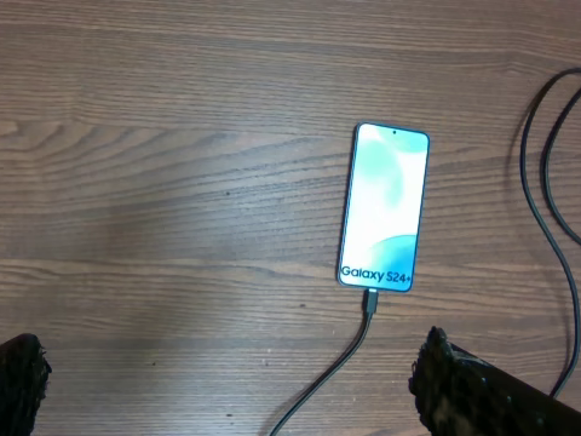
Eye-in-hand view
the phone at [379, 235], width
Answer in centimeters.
7.3 centimeters
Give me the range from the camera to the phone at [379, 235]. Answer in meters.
0.381 meters
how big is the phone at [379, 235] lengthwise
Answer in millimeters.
158 millimeters
